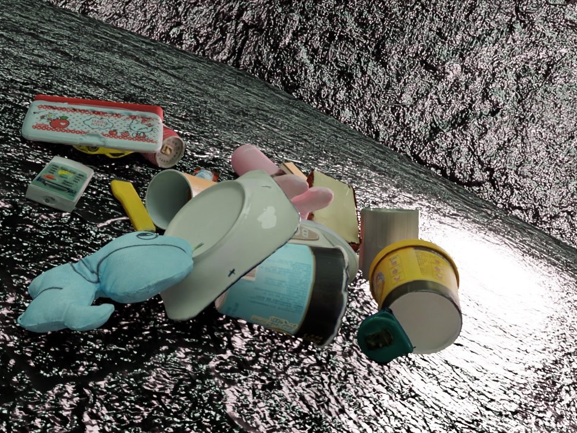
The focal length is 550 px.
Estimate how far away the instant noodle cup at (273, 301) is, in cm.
58.4
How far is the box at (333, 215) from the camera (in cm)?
87.4
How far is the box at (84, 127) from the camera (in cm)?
85.3
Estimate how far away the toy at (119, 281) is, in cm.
48.2
